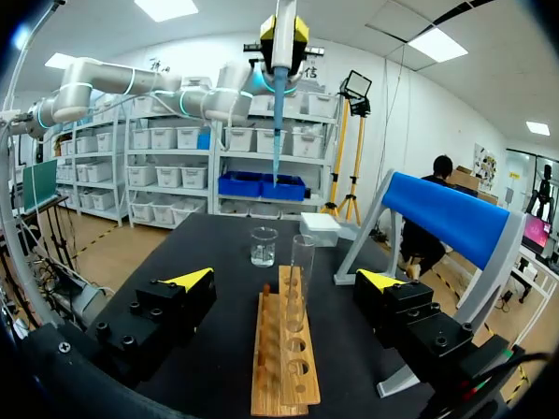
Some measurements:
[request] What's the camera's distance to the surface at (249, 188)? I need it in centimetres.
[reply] Roughly 184.6 centimetres.
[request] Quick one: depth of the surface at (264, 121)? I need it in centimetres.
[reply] Roughly 208.5 centimetres.
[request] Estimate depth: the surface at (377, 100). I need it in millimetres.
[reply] Roughly 2100 millimetres.
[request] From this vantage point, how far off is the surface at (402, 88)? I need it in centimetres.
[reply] Roughly 203.6 centimetres.
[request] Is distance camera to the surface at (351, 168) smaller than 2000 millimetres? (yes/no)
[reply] No.
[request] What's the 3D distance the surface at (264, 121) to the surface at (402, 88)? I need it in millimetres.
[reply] Roughly 2080 millimetres.
